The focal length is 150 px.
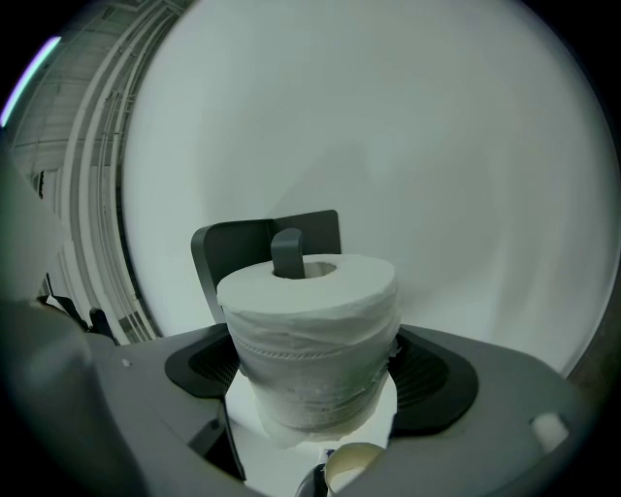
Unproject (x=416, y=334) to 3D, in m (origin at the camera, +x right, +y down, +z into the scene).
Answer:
(0.068, 0.055, 0.075)

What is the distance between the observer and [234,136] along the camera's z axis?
13.6 centimetres

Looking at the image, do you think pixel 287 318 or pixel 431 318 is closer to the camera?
pixel 287 318

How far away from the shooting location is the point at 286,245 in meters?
0.095

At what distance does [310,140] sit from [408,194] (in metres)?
0.104

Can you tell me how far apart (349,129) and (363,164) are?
0.035m

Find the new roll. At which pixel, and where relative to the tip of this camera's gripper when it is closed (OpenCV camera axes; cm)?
(311, 330), offset (0.7, -1.8, -4.8)

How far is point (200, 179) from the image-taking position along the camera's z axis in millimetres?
169

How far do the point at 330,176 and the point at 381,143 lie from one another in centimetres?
5.5

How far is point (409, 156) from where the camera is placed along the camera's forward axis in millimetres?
101

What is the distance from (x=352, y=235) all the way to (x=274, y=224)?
8.2 centimetres

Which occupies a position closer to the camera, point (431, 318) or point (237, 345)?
point (237, 345)

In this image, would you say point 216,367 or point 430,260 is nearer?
point 216,367

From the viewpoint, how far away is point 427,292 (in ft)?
0.434

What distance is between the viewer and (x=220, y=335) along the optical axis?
8.0 cm

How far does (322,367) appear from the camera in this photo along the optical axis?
0.062 meters

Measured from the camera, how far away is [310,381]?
64mm

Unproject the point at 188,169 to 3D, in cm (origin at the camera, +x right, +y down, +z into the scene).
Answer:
(-19.1, -12.4, 17.2)
